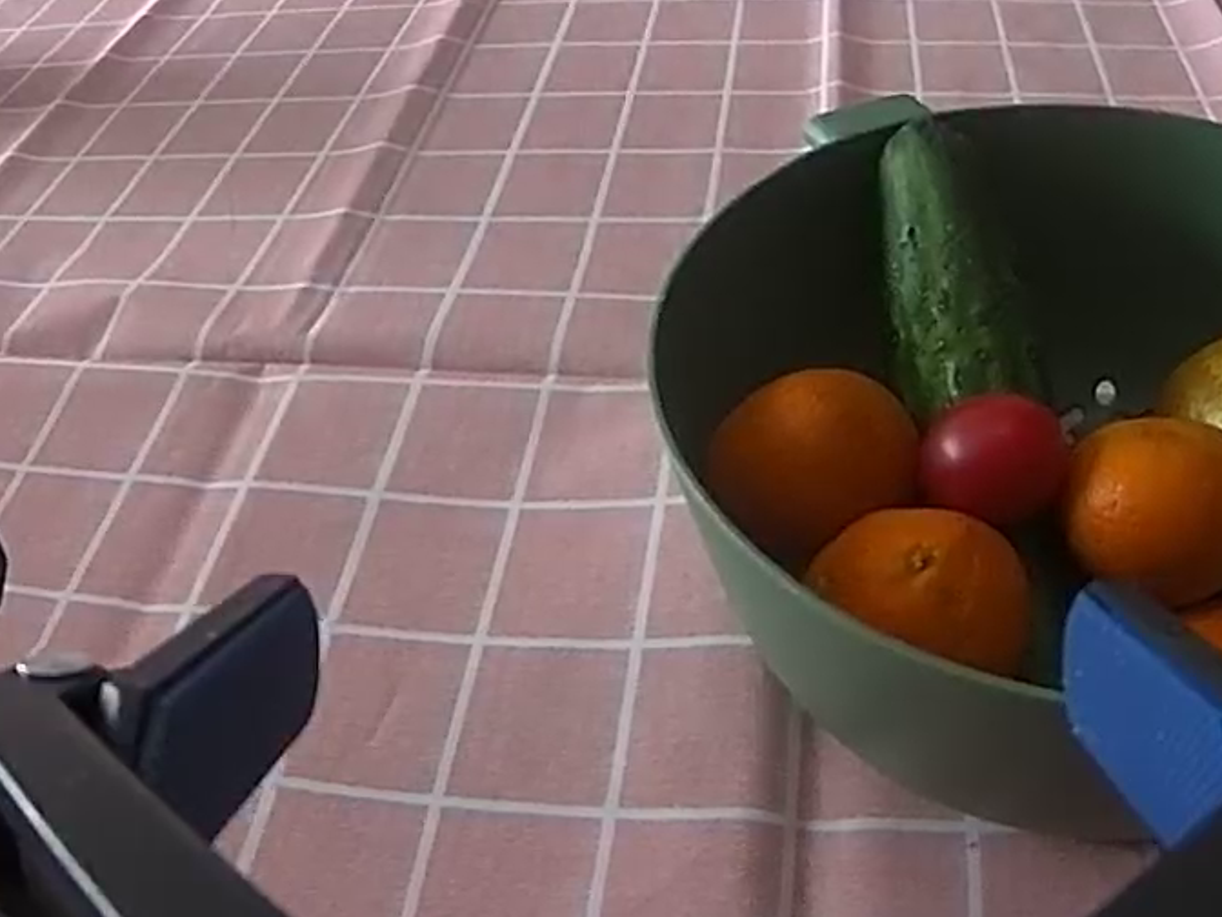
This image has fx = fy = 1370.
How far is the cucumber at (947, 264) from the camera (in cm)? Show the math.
Real size: about 2.8 cm
Edges: (886, 278), (1005, 252)
Apparent size = sqrt((1005 - 886)^2 + (278 - 252)^2) = 122 px
Distance from the camera = focal length * real size / apparent size = 1370 * 2.8 / 122 = 31.4 cm
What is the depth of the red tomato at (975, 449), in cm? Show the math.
Real size: about 2.9 cm
Edges: (926, 433), (1062, 479)
Apparent size = sqrt((1062 - 926)^2 + (479 - 433)^2) = 144 px
Distance from the camera = focal length * real size / apparent size = 1370 * 2.9 / 144 = 27.6 cm
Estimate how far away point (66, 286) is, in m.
0.44
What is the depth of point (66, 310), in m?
0.43
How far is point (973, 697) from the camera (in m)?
0.20
